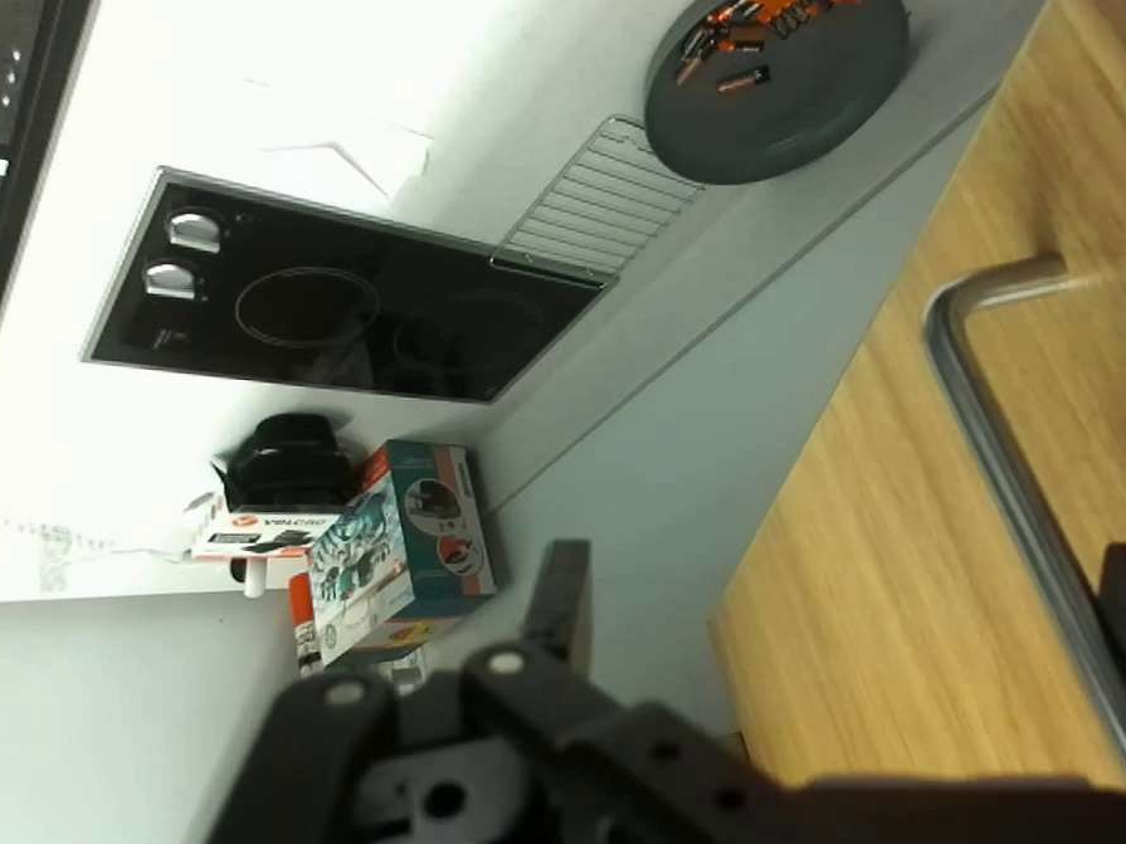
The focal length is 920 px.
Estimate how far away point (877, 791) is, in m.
0.094
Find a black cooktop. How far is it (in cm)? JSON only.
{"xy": [278, 291], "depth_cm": 96.6}
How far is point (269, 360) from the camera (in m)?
1.070
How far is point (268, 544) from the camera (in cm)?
137.4
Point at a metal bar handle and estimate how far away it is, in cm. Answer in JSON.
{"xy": [1066, 601], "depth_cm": 15.3}
